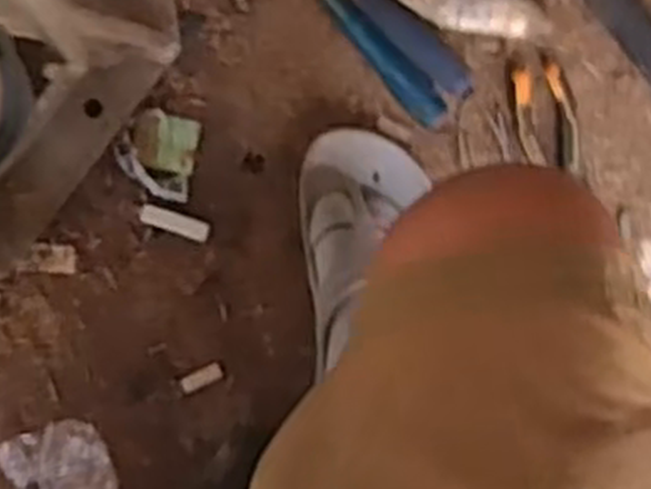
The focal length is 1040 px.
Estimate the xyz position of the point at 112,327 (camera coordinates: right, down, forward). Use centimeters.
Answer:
(-15.9, 6.0, 84.5)

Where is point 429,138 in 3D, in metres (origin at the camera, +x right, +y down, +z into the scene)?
(0.084, -0.086, 0.831)

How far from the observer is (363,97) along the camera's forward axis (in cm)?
82.5

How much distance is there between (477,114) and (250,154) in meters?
0.183

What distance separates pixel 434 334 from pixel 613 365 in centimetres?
6.5

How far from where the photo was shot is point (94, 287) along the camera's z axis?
84.5 centimetres

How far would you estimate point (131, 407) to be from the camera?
2.778 ft

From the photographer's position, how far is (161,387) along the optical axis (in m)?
0.845

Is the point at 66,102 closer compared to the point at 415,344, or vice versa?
the point at 415,344

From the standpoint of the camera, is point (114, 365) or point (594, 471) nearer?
point (594, 471)

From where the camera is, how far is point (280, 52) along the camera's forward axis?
2.688 feet

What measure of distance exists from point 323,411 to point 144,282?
17.67 inches

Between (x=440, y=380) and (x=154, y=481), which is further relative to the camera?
(x=154, y=481)

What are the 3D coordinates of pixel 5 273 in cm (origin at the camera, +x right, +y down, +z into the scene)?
(-23.3, 1.8, 82.5)

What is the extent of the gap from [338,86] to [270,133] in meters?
0.065

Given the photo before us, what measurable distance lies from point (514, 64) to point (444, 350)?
0.493 m

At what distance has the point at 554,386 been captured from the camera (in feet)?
1.165

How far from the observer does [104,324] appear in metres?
0.847

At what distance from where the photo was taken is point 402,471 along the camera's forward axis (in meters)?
0.373

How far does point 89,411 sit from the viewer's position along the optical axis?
0.848 meters
